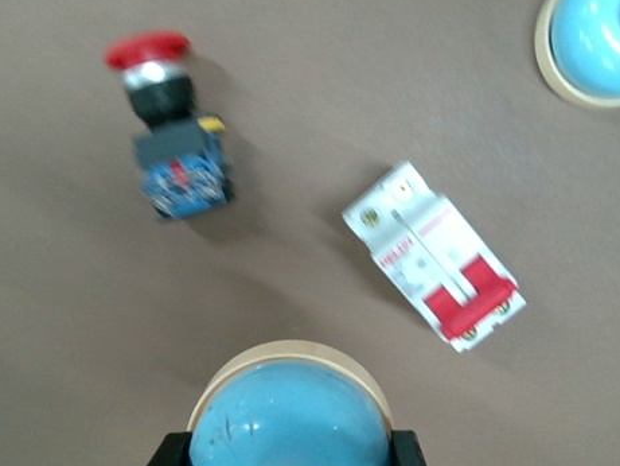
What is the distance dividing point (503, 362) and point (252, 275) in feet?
0.441

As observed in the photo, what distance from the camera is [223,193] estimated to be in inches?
9.36

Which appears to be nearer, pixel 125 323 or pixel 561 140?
pixel 561 140

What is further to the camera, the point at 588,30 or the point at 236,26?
the point at 236,26

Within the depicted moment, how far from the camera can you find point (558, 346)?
253mm

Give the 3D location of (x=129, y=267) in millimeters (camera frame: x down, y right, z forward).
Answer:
(18, -92, 267)

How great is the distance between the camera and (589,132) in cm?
24.2

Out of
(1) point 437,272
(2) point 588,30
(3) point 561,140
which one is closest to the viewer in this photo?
(1) point 437,272

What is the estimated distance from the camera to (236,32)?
250mm

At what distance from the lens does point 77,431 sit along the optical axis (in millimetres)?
281

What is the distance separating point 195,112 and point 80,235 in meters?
0.090

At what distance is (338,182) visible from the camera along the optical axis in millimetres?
254

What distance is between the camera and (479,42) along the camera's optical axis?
0.242 metres

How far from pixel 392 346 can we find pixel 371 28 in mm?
153

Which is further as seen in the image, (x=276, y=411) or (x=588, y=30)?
(x=588, y=30)

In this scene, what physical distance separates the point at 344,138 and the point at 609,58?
0.377ft

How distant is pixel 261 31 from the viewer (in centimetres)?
24.9

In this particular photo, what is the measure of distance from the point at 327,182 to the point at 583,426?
0.181 m

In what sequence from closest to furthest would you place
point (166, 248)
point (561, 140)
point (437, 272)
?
1. point (437, 272)
2. point (561, 140)
3. point (166, 248)

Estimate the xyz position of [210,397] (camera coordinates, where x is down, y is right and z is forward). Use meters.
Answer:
(0.050, -0.030, 0.156)

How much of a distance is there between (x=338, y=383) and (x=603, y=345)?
0.176 m

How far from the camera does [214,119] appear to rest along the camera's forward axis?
0.237m

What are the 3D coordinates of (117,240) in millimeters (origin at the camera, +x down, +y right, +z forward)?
(4, -97, 266)
